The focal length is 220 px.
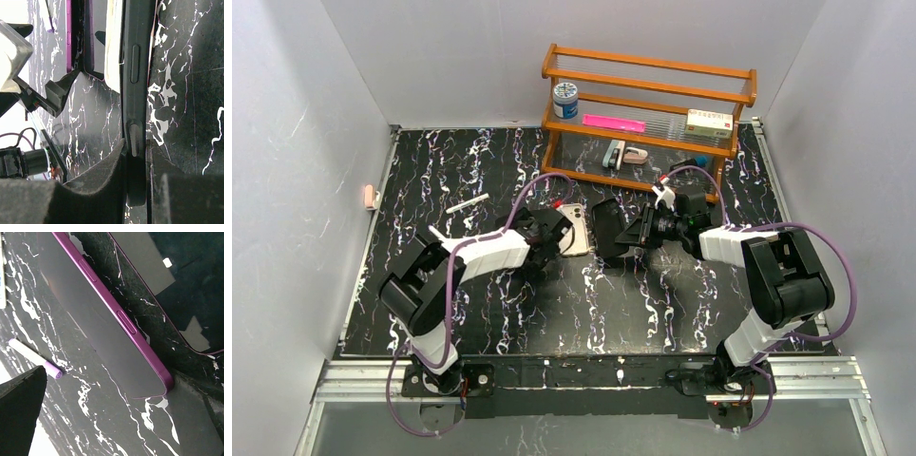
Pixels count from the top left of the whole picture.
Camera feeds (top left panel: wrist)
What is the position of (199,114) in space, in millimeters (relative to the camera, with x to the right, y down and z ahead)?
(70, 2, 168)

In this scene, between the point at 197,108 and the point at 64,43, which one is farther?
the point at 64,43

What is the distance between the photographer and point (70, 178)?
1.617 feet

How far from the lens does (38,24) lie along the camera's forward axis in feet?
1.851

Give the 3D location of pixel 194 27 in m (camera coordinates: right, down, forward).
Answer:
(0.064, -0.066, 0.164)

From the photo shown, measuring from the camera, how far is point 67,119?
45.9 cm

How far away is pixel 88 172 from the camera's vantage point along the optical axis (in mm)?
90

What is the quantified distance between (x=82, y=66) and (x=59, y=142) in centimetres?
23.5

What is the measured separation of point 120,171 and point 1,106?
0.233 m

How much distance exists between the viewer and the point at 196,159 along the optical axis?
0.176m

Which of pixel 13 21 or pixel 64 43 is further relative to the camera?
pixel 13 21

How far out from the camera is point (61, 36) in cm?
43.4

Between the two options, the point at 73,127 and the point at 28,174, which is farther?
the point at 28,174

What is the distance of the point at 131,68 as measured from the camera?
103 mm

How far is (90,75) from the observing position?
13.22 inches

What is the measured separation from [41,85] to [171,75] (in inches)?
19.25

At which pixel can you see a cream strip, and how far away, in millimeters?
(112, 43), 263 millimeters

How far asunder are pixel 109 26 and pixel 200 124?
0.522 feet
